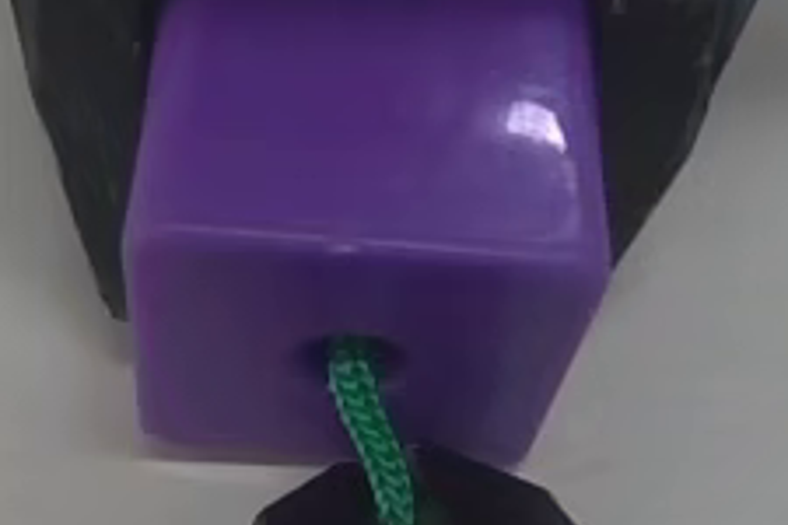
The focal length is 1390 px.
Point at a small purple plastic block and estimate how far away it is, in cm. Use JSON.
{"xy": [372, 134], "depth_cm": 8.8}
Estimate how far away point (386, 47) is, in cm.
9.2
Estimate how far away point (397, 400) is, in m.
0.094
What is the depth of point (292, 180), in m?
0.087
